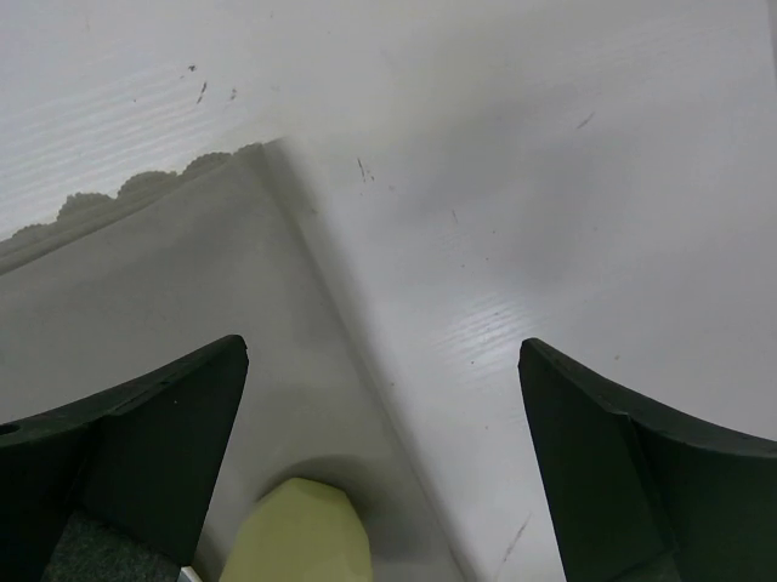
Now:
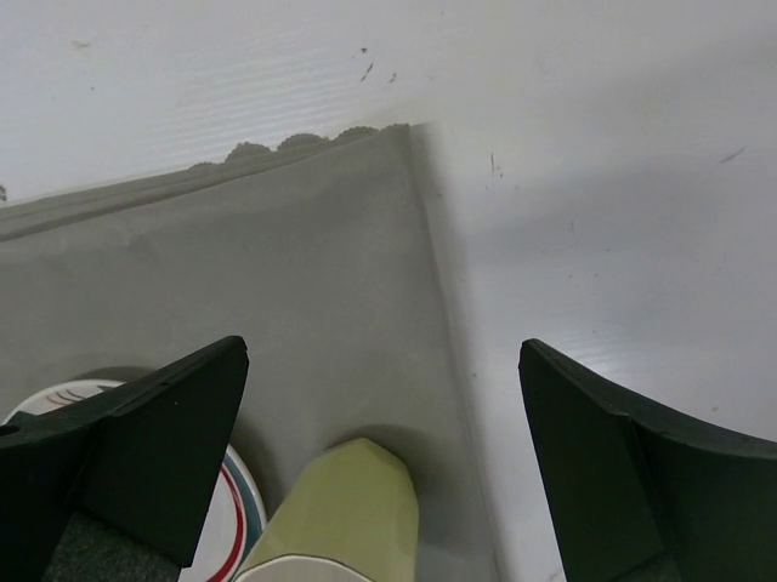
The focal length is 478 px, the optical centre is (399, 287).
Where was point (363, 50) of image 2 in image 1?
[192, 68]
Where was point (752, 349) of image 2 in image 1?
[637, 296]
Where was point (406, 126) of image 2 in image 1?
[259, 146]
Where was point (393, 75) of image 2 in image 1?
[233, 91]
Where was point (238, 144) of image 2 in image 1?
[68, 197]
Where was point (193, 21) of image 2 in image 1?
out of view
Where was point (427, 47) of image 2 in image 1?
[264, 56]
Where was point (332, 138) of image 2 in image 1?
[180, 172]
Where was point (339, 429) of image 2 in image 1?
[265, 477]
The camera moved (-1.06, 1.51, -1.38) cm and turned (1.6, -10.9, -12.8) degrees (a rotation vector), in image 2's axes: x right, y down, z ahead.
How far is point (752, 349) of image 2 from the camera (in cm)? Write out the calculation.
In image 1: (637, 296)
Lens distortion: small
Corrected for the turn = (637, 296) rotated by (-1.6, 10.9, 12.8) degrees = (753, 382)
Shift in y = 382 - 349 = 33 px
Pixels from centre = 382 - 287 = 95 px
Depth = (focal length * move down - pixels from centre * move ahead) / shift = (478 * 1.51 - 95 * (-1.38)) / 33 = (721.78 - (-131.1)) / 33 = 852.88 / 33 = 25.8 cm
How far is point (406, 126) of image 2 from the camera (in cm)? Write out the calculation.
In image 1: (259, 146)
Lens distortion: small
Corrected for the turn = (259, 146) rotated by (-1.6, 10.9, 12.8) degrees = (385, 148)
Shift in y = 148 - 126 = 22 px
Pixels from centre = 148 - 287 = -139 px
Depth = (focal length * move down - pixels from centre * move ahead) / shift = (478 * 1.51 - (-139) * (-1.38)) / 22 = (721.78 - 191.82) / 22 = 529.96 / 22 = 24.1 cm
